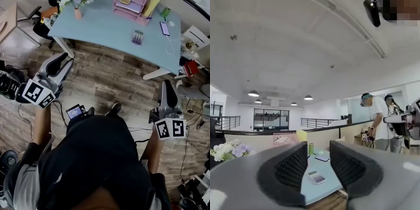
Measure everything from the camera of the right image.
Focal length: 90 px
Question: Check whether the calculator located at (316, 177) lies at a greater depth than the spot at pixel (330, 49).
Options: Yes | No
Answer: No

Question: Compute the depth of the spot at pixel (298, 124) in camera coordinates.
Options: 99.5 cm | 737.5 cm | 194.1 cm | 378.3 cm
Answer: 737.5 cm

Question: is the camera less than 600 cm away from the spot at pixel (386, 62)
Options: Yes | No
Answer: Yes

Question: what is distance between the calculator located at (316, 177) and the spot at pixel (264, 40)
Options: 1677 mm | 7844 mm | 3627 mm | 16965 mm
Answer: 3627 mm

